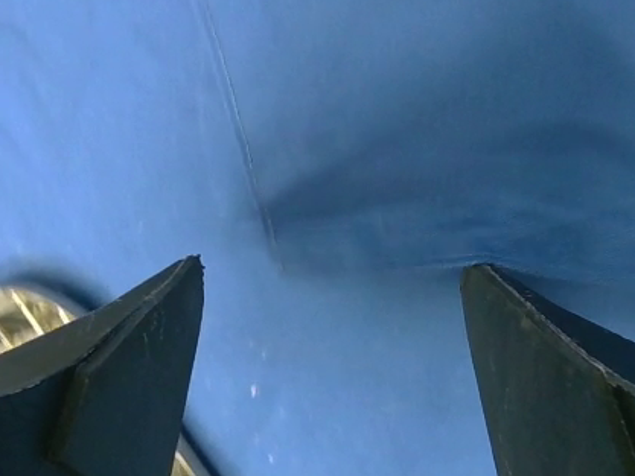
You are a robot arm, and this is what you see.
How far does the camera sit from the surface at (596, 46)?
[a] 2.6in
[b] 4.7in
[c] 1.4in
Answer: b
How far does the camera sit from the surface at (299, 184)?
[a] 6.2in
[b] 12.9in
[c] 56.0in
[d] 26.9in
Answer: a
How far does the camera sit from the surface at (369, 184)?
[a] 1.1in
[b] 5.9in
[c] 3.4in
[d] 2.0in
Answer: b
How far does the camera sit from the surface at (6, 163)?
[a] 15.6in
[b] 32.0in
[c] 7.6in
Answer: c
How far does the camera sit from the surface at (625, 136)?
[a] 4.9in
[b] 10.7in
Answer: a
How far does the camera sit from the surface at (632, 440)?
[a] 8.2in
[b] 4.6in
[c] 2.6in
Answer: c
